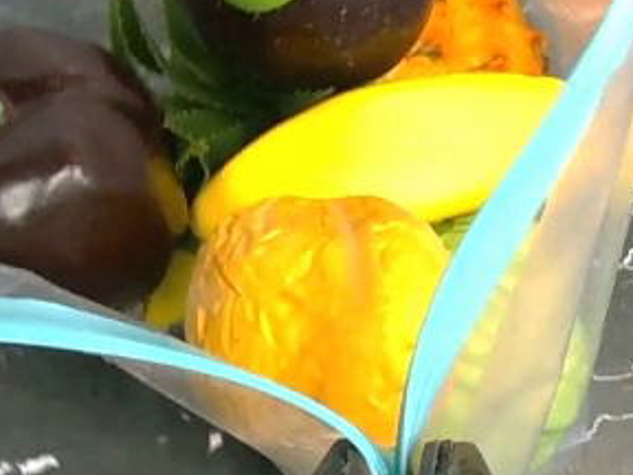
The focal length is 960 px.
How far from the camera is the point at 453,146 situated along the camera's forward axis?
0.731 ft

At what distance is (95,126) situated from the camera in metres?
0.20

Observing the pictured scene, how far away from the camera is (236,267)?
0.18 meters

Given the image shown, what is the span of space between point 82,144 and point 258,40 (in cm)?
5.1

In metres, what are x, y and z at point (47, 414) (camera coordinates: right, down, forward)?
(-0.090, 0.061, 0.334)

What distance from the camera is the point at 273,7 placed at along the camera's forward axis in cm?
21.9

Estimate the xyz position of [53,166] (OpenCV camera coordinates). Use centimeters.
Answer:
(-4.9, -1.3, 19.5)

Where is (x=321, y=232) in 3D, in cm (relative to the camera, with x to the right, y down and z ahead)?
(0.2, -0.1, 18.1)

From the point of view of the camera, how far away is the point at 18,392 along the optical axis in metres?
0.34

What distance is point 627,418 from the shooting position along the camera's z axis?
365mm

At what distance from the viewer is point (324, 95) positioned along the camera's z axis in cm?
23.9

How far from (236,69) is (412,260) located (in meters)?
0.08

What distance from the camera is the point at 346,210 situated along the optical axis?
0.19 meters

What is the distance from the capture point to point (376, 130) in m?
0.22
